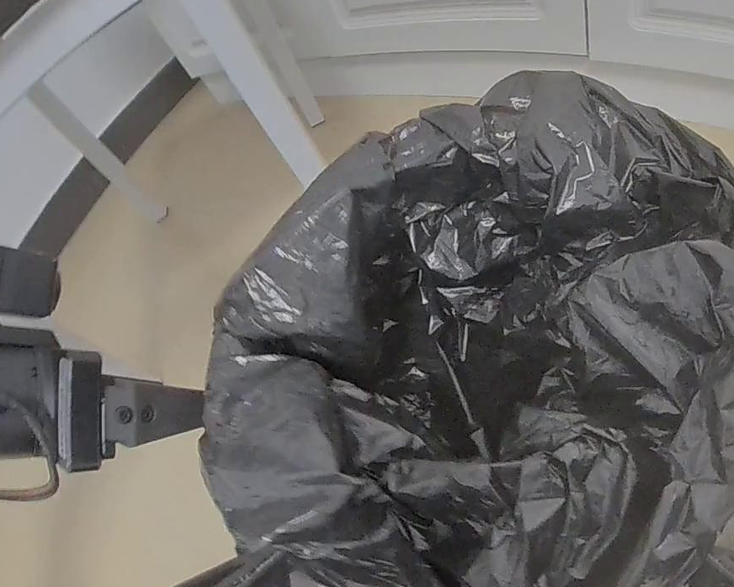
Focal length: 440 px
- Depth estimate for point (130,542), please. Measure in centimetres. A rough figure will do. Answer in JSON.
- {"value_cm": 46}
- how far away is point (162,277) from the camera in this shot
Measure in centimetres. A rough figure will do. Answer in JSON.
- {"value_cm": 69}
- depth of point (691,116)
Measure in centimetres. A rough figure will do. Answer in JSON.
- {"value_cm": 44}
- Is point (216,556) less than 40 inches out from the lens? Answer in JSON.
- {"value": true}
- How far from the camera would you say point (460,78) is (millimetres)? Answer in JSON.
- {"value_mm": 601}
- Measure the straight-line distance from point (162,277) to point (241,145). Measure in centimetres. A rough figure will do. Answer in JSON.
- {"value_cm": 29}
